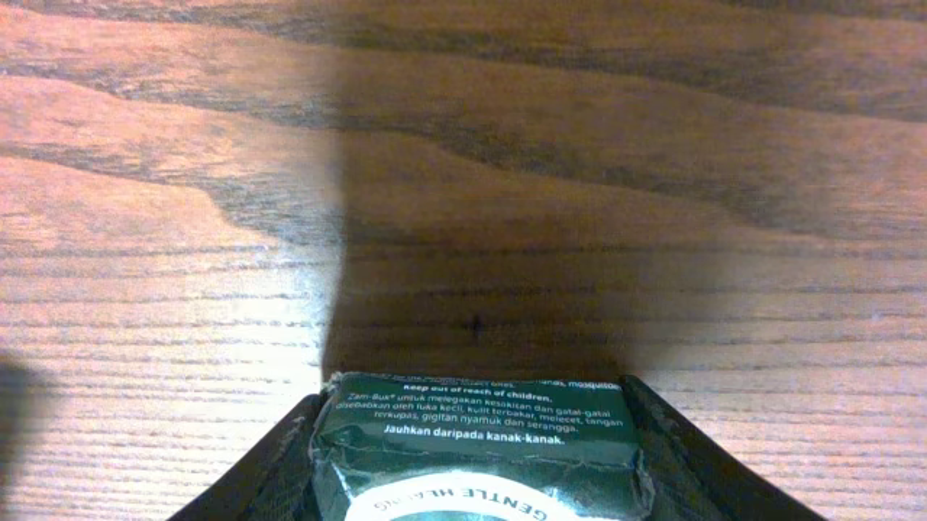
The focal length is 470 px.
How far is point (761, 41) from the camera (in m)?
0.07
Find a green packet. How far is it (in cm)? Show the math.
Position in the image: (449, 449)
Edge pixels: (310, 447), (640, 447)
Apparent span = 640 - 310 = 330 px
Physical span ≈ 5.1 cm
Distance from the camera = focal length × physical span / apparent span = 470 × 5.1 / 330 = 7.3 cm
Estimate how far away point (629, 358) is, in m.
0.09
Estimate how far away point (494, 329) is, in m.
0.09
